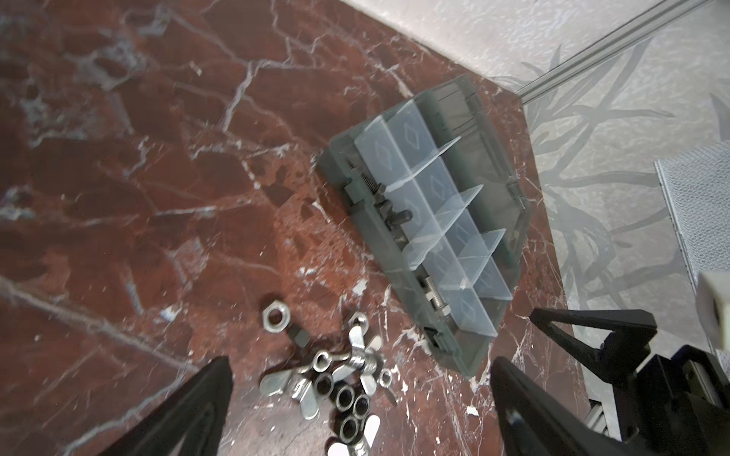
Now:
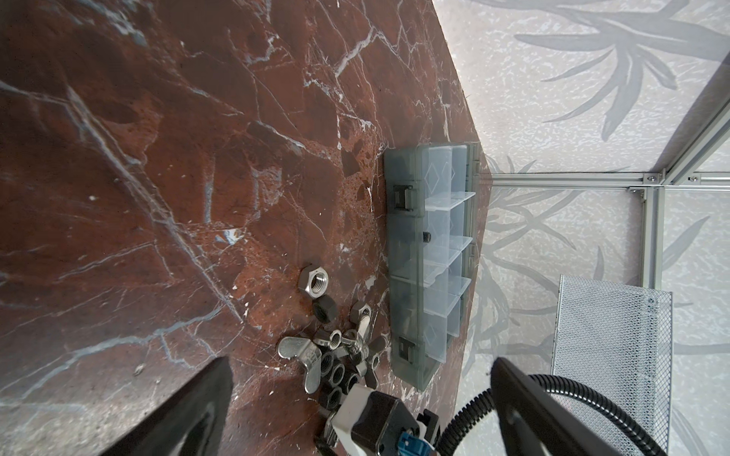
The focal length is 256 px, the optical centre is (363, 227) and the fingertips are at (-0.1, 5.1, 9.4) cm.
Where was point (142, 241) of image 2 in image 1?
[88, 351]
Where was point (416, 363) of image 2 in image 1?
[448, 349]
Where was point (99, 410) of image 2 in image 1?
out of view
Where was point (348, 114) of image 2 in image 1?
[255, 152]
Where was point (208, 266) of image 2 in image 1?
[156, 345]
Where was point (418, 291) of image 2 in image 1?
[423, 273]
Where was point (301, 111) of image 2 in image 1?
[198, 180]
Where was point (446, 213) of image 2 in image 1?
[413, 182]
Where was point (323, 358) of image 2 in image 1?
[318, 384]
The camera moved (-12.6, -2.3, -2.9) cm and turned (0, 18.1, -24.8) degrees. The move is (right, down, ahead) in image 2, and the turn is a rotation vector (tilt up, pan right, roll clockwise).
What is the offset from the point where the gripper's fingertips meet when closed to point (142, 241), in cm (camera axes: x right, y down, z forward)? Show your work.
Same point in image 1: (88, 351)
Lens distortion: small
Corrected for the turn = (88, 351) rotated by (0, -18.1, 24.8) degrees = (-249, 197)
Disparity in x = -249 - 142 = -391 px
Pixels from centre = -249 - 363 = -612 px
Depth = (focal length × move right - pixels from centre × move ahead) / disparity = (256 × (-12.6) - (-612) × (-2.9)) / (-391) = (-3225.6 - 1774.8) / (-391) = -5000.4 / (-391) = 12.8 cm
Right of the camera = (x - centre x) × depth / focal length = (142 - 363) × 12.8 / 256 = -11.1 cm
Down from the camera = (y - centre y) × depth / focal length = (241 - 227) × 12.8 / 256 = 0.7 cm
From the fingertips = (right, down, depth) - fingertips = (-11.1, 0.7, 12.8) - (-0.1, 5.1, 9.4) = (-11.0, -4.4, 3.4) cm
Between the fingers? no
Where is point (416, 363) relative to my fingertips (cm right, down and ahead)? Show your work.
Same point in image 1: (448, 349)
Lens distortion: small
Corrected for the turn = (448, 349) rotated by (0, -18.1, 24.8) degrees = (310, 353)
Disparity in x = 310 - 416 = -106 px
Pixels from centre = 310 - 363 = -53 px
Depth = (focal length × move right - pixels from centre × move ahead) / disparity = (256 × (-12.6) - (-53) × (-2.9)) / (-106) = (-3225.6 - 153.7) / (-106) = -3379.3 / (-106) = 31.9 cm
Right of the camera ≈ 6.6 cm
Down from the camera ≈ 15.9 cm
From the fingertips = (right, down, depth) - fingertips = (6.6, 15.9, 31.9) - (-0.1, 5.1, 9.4) = (6.7, 10.8, 22.5) cm
Between the fingers? no
